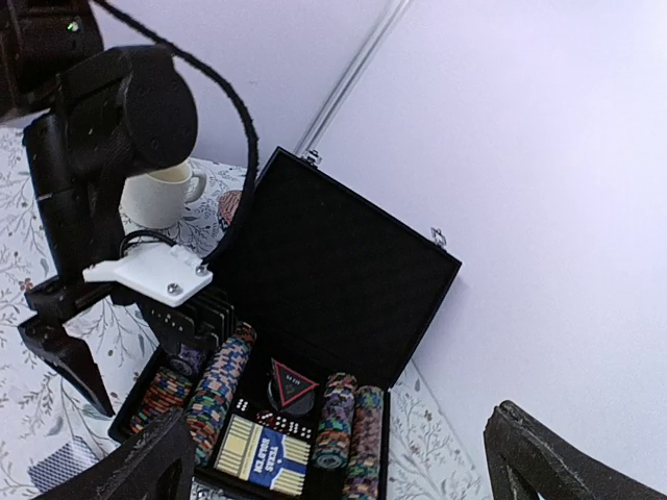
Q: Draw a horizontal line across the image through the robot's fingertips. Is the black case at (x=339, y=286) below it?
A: No
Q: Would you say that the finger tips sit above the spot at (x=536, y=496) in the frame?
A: Yes
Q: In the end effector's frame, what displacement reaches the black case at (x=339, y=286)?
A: Right 0.2 inches / down 6.1 inches / forward 13.0 inches
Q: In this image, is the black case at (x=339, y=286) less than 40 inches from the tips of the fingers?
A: Yes
